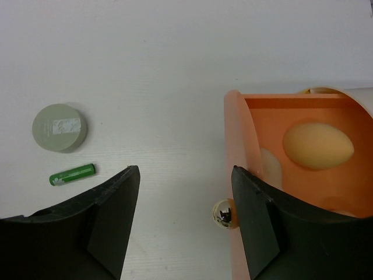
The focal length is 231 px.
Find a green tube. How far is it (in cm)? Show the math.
Pixel: (71, 174)
Endpoints: (49, 181), (95, 168)
Size in the image = √((95 - 49)² + (181 - 168)²) = 48 px
True size ≈ 7.1 cm
Depth = focal length × true size / size in the image = 231 × 7.1 / 48 = 34.2 cm
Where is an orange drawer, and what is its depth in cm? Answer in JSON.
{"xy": [236, 128], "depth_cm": 17.3}
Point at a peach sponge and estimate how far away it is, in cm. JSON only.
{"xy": [318, 146], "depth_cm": 18.0}
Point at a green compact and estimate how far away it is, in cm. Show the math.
Pixel: (59, 127)
Endpoints: (36, 116), (83, 140)
Size in the image = √((83 - 36)² + (140 - 116)²) = 53 px
True size ≈ 8.0 cm
Depth = focal length × true size / size in the image = 231 × 8.0 / 53 = 34.9 cm
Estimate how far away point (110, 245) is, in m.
0.098
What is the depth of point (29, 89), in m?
0.390
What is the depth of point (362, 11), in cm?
43.9
